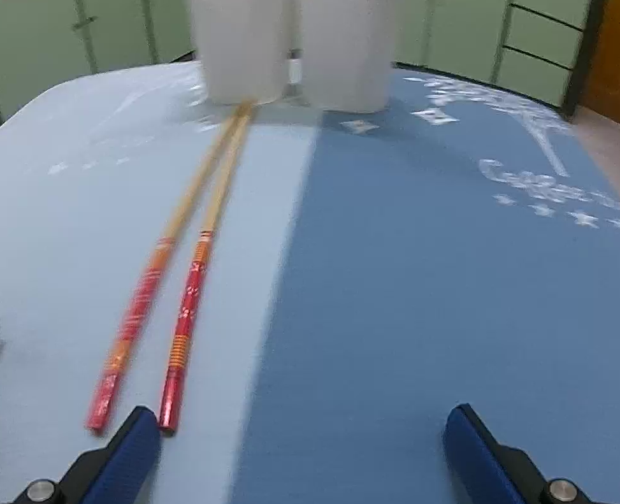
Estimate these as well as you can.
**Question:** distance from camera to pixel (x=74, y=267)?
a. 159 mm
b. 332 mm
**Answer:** a

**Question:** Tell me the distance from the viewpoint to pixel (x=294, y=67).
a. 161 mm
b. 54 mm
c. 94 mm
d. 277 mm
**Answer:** d

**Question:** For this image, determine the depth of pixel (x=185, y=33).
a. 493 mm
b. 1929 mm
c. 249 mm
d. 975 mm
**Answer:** b

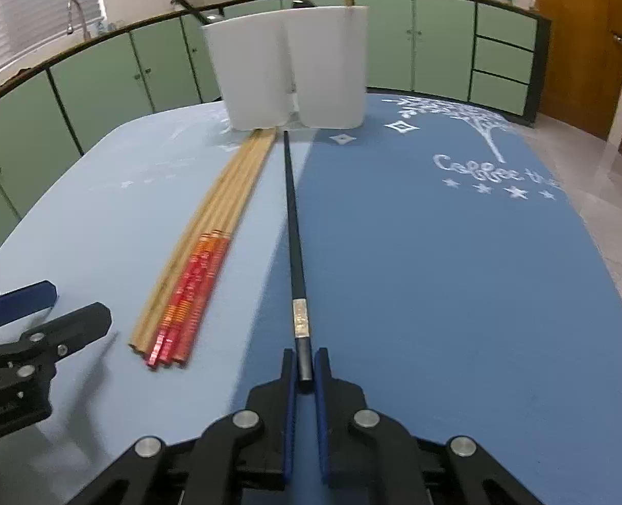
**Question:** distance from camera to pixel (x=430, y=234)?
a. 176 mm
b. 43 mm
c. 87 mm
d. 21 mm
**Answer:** a

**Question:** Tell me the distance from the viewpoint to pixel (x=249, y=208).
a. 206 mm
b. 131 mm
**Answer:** a

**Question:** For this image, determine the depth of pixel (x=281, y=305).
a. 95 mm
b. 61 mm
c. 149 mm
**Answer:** c

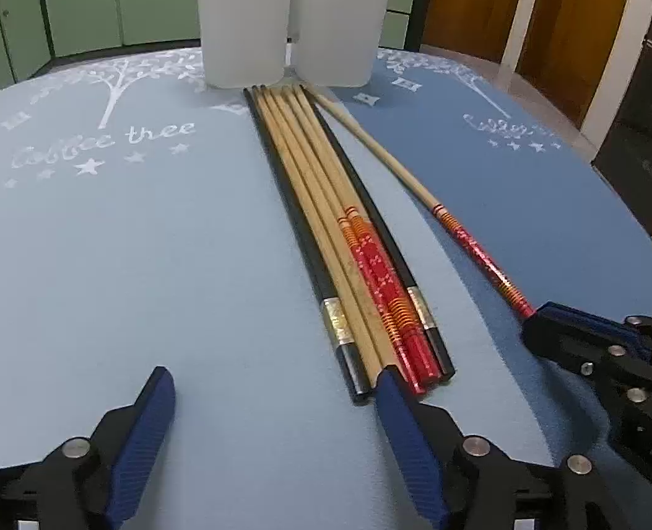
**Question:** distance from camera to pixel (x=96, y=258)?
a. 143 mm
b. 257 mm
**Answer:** a

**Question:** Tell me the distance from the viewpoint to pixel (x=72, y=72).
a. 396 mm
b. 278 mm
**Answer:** b

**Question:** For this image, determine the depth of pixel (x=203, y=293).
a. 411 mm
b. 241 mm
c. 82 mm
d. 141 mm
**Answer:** d

